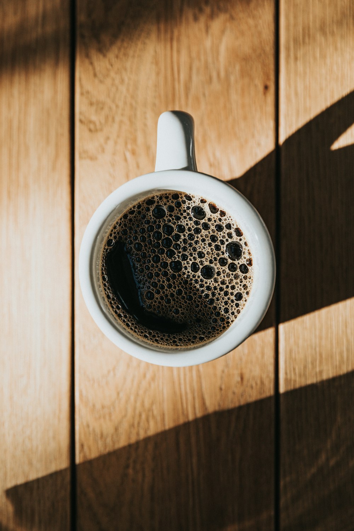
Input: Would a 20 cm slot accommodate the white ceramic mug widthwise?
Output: yes
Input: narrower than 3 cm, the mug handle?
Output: yes
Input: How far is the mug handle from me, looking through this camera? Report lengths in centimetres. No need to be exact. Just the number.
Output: 24
